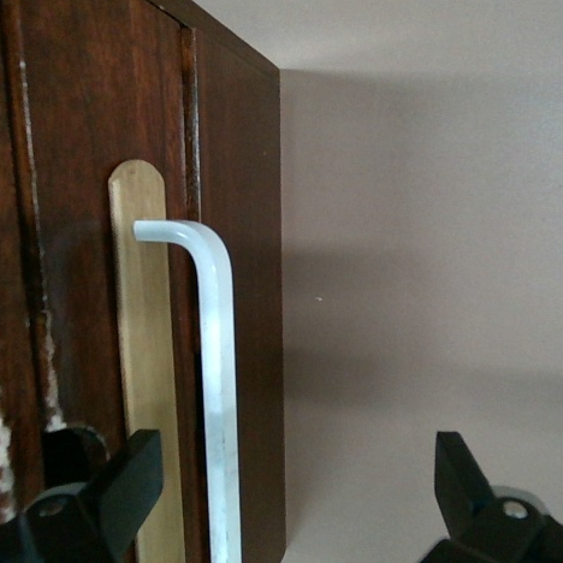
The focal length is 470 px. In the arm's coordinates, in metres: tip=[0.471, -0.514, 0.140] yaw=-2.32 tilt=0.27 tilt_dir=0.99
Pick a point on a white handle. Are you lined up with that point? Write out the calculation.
White handle: pixel (207, 249)
Going straight down, the gripper lands at: (371, 343)
Error right in the image ≈ -0.028 m
Error up in the image ≈ 0.073 m
Image right, in the arm's axes = (cos(yaw), sin(yaw)) = (cos(-2.32), sin(-2.32)) = (-0.681, -0.732)
Image up, in the arm's axes = (-sin(yaw), cos(yaw)) = (0.732, -0.681)
Move = error right · image right + error up · image up = -0.028 · (-0.681, -0.732) + 0.073 · (0.732, -0.681) = (0.073, -0.029) m
Target = tip + move = (0.471, -0.514) + (0.073, -0.029) = (0.544, -0.543) m
Distance to move = √(0.073² + (-0.029)²) = 0.079 m
Lined up (within 0.02 m)? 0.079 ≥ 0.02, so no
